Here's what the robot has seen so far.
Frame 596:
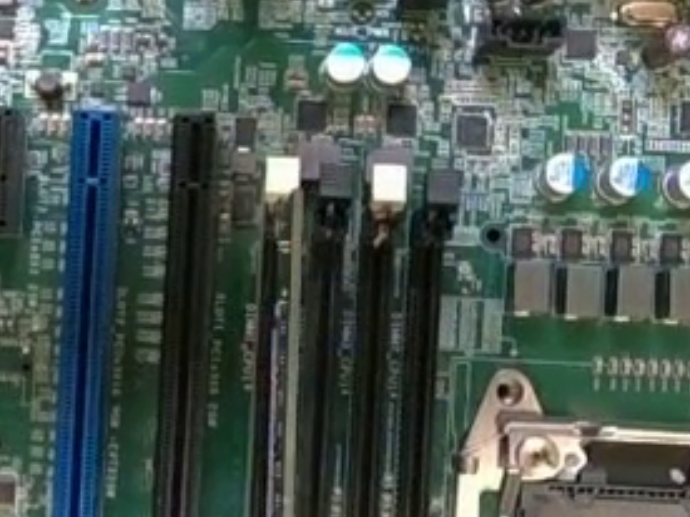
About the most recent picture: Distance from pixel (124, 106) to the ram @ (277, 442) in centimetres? Approx. 7.8 cm.
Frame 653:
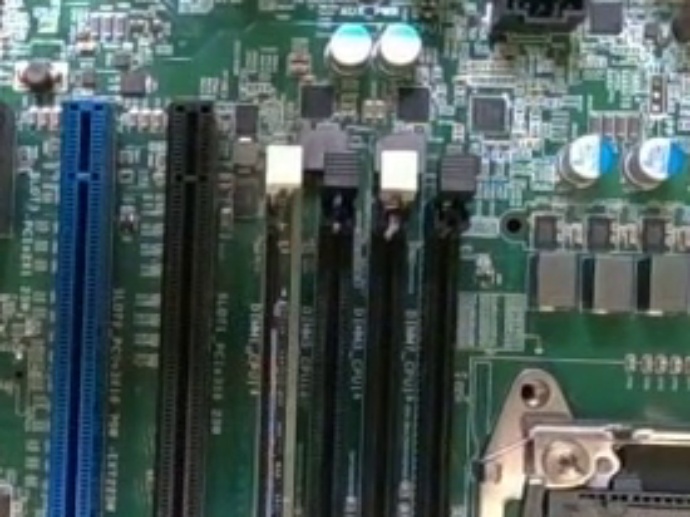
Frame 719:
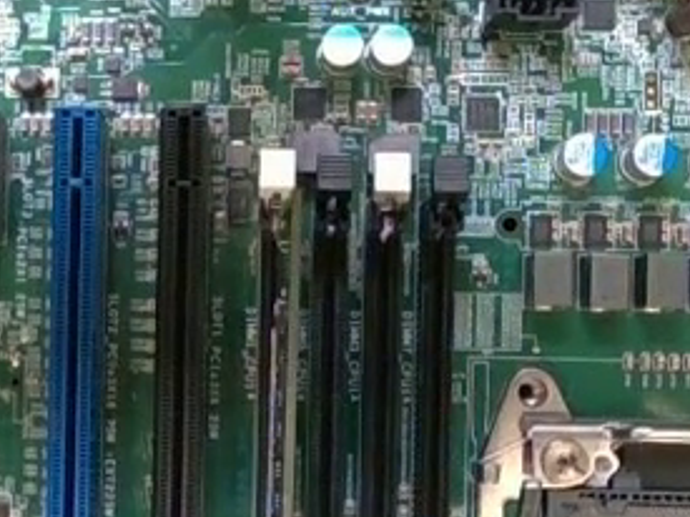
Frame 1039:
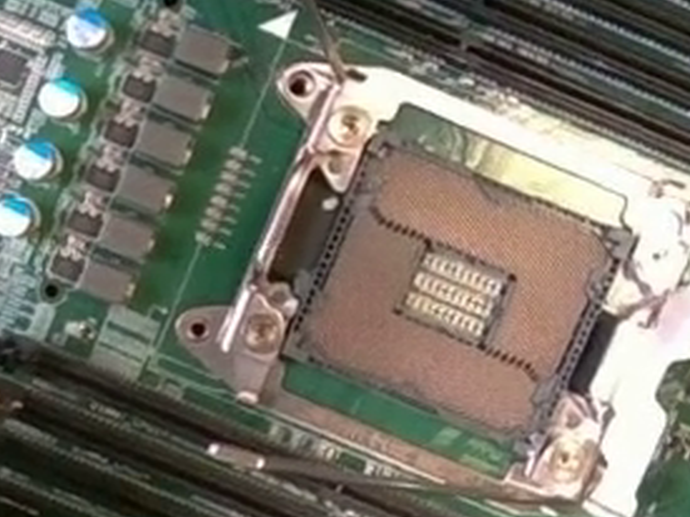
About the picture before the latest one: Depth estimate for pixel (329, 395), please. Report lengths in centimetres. Approx. 19.3 cm.
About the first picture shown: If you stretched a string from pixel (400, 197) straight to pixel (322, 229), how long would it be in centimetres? Approx. 1.9 cm.
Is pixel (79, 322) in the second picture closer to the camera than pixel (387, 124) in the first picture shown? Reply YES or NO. YES.
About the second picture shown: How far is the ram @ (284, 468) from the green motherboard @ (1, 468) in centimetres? Approx. 5.7 cm.
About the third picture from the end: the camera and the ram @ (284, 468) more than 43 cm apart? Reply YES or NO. NO.
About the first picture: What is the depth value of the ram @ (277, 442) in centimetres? Approx. 20.4 cm.
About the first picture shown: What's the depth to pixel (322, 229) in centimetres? Approx. 20.3 cm.
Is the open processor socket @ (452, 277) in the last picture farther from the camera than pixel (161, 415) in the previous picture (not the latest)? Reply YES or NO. YES.
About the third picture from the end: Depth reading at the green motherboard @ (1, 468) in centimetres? Approx. 18.9 cm.
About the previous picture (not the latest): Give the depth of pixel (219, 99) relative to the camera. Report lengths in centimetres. Approx. 19.8 cm.
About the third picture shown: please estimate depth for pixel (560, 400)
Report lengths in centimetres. Approx. 19.7 cm.
